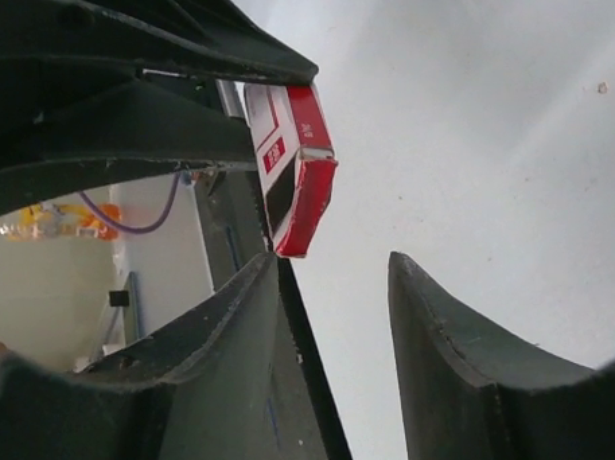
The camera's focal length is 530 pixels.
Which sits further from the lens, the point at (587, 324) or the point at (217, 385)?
The point at (587, 324).

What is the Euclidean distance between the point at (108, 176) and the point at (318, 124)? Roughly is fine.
81 mm.

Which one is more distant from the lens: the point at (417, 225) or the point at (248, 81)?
The point at (417, 225).

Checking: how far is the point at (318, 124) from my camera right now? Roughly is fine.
170 mm.

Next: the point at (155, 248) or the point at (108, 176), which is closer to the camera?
The point at (108, 176).

